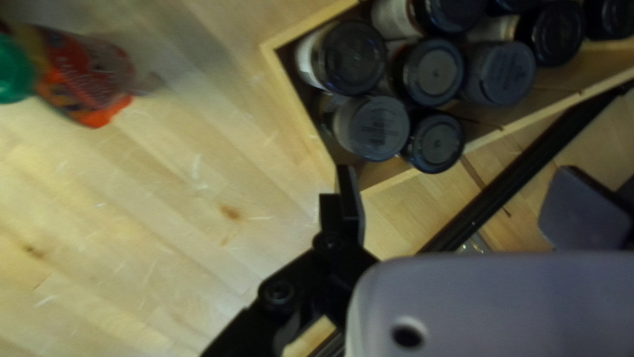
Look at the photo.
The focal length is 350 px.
What's the range from the camera to the crate at <284, 79> (cm)? -> 25.3
how about pixel <477, 232>, is it farther than 20 cm from the camera
Write 1 for yes and 0 for no. -> 1
camera to pixel <229, 198> distance pls
I need it in cm. -> 33.8
Of the two, pixel <82, 84> and pixel <431, 258>, which is closest to the camera? -> pixel <431, 258>
Tell me how far into the scene pixel <228, 338> sits, measured from the camera. I need it in cm. -> 9.2
Can you tell how far pixel <357, 117> is from the camera (cm)? -> 21.5
Tell me the distance between the crate at <284, 79> and pixel <228, 338>. I need it in cm. -> 19.6
Please compute the straight-line distance between pixel <357, 117> and pixel <229, 198>. I need it in cm. -> 17.4
